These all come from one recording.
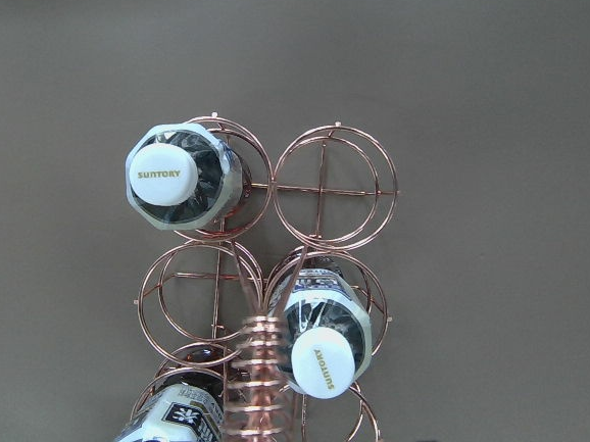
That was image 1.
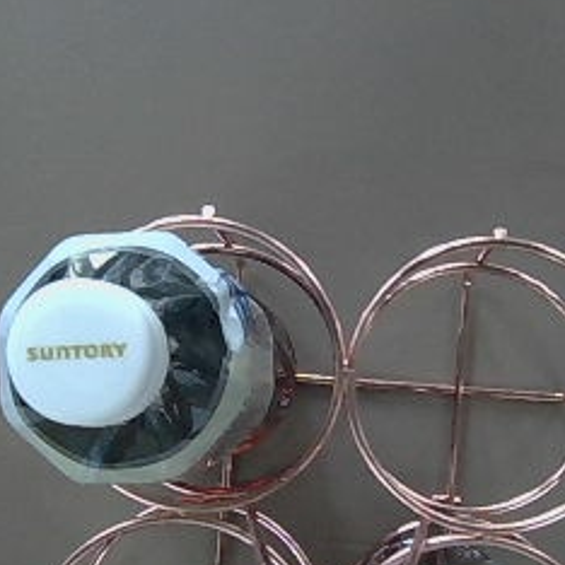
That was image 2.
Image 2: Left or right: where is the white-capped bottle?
left

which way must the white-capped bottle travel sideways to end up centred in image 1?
right

